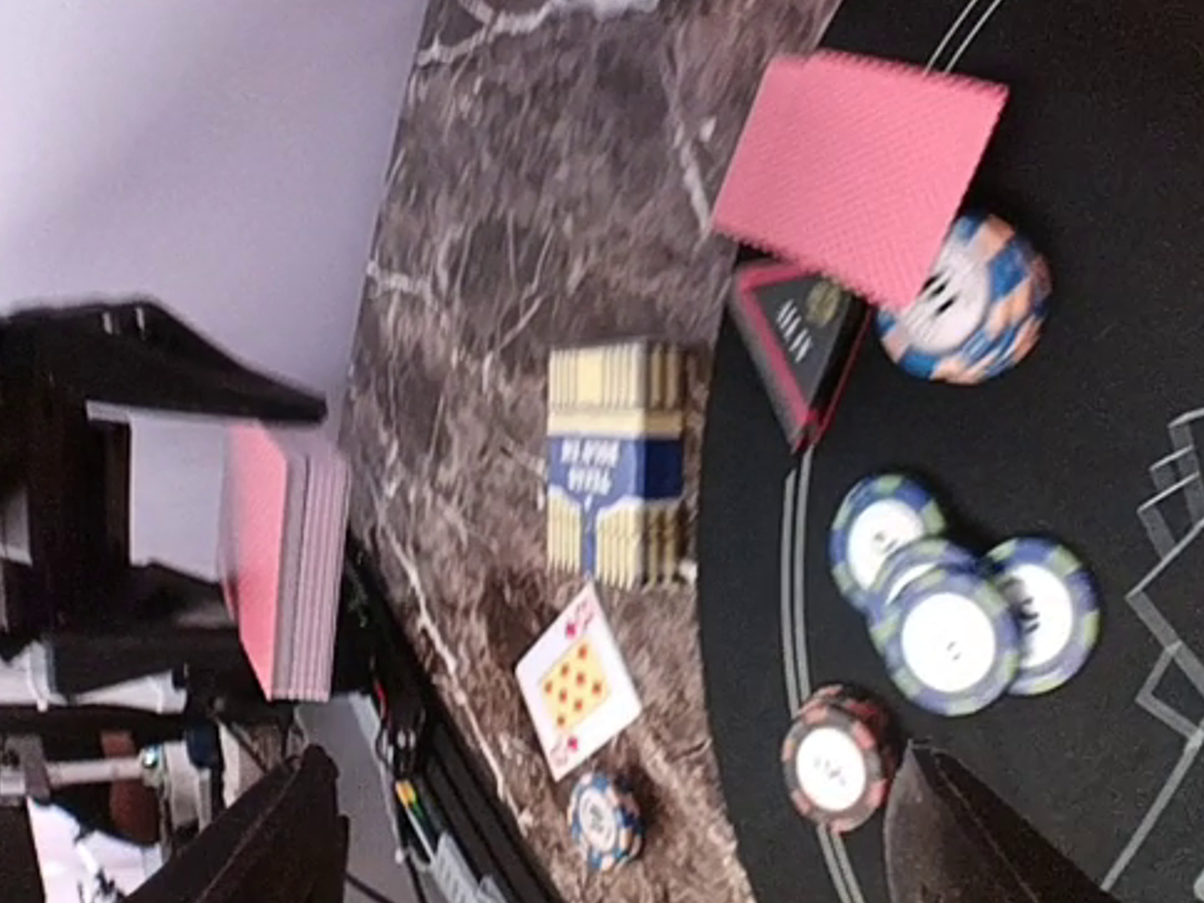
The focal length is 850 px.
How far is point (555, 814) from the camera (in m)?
0.378
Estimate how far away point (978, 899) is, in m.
0.069
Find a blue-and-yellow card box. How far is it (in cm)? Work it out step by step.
Location: (618, 396)
Endpoints: (616, 344), (616, 585)
Apparent size = 585 - 344 = 241 px
Real size ≈ 9.1 cm
Distance = focal length × real size / apparent size = 850 × 9.1 / 241 = 32.1 cm
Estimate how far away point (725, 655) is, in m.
0.286
